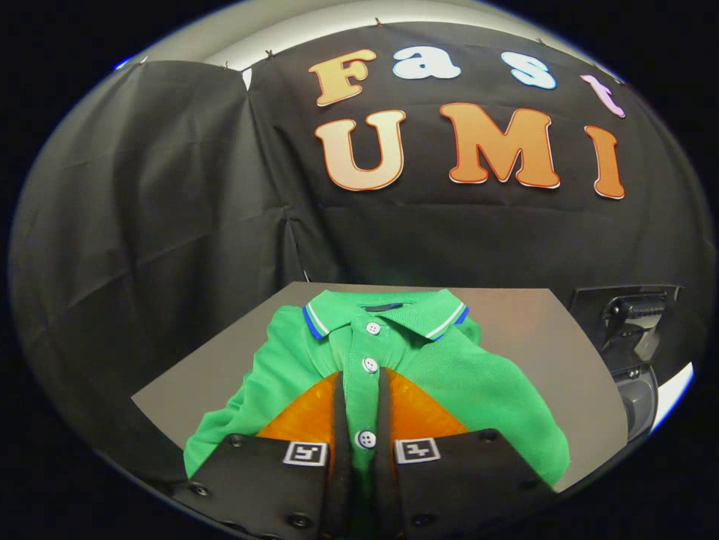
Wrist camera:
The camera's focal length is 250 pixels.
depth at the point at [387, 97]:
66.0cm.
estimated depth of the point at [509, 348]:
19.8cm.
lens-to-grey table located at [550, 322] distance:
21.4cm.
the point at [511, 207]/the point at [425, 254] closer to camera:
The point at [511, 207].
direct distance the point at [509, 348]–the grey table located at [550, 322]:
7.7cm.
true distance the point at [425, 254] to the point at [387, 97]:
68.4cm.
nearer item, the point at [407, 408] vs the point at [373, 185]:
The point at [407, 408].
the point at [205, 332] range from camera:
69.3cm.
